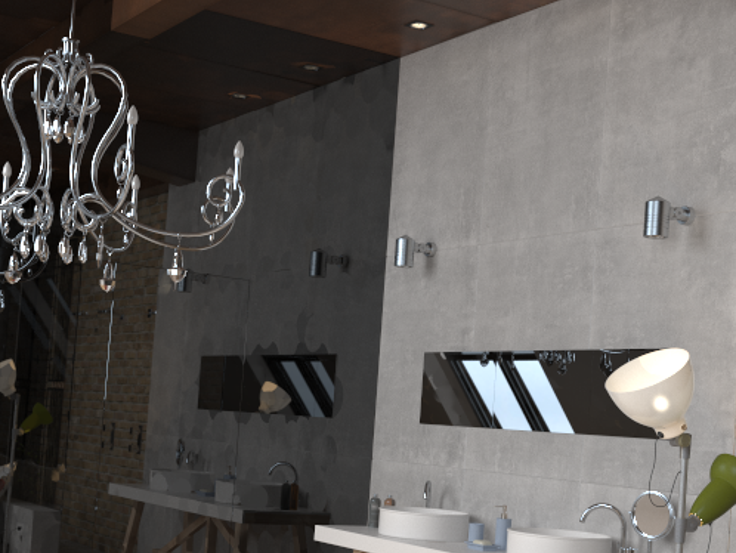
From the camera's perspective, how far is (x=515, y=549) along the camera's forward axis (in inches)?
211

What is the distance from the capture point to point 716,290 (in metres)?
5.24

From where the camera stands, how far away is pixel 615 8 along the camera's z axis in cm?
598

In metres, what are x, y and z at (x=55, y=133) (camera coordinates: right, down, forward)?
(-1.20, -0.55, 5.08)

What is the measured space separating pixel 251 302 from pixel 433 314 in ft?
3.14

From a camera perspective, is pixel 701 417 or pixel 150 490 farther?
pixel 150 490

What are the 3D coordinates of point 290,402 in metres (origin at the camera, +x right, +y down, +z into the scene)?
(-0.42, 0.68, 6.98)

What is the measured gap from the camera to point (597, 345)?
579 cm

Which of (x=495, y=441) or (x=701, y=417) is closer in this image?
(x=701, y=417)

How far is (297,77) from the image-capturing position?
7126 mm

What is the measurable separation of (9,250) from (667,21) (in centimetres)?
318

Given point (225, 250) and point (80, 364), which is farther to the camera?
point (225, 250)

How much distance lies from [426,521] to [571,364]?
1.00 meters

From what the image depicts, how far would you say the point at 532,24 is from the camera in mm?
6485

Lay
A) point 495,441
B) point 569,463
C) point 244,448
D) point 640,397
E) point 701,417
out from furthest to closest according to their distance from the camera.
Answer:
point 244,448, point 495,441, point 569,463, point 701,417, point 640,397

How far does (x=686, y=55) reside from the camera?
18.2 feet

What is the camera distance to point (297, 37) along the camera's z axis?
7.14 m

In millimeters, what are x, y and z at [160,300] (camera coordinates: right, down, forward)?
(-1049, 125, 6623)

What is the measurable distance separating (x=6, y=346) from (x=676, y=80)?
3.28 metres

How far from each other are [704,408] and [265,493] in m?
2.58

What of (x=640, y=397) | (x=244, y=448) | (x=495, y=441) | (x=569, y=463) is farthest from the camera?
(x=244, y=448)

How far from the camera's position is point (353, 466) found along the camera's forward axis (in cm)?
717

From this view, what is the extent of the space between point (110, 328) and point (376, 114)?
1.98m
